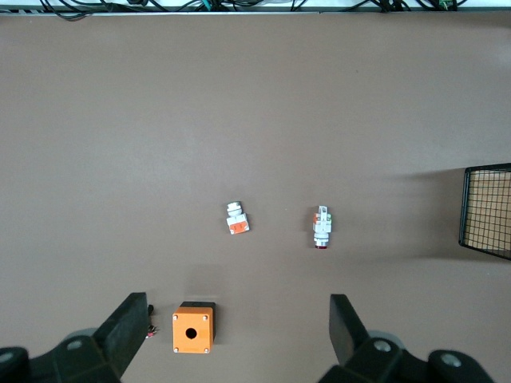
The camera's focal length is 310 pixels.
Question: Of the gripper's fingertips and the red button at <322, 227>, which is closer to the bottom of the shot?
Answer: The gripper's fingertips

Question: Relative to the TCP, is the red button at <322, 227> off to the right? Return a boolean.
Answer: True

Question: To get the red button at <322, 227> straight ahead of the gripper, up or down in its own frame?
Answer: Down

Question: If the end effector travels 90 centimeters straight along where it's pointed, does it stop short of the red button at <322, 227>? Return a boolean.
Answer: False

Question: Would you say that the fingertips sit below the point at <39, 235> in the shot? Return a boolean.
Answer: True

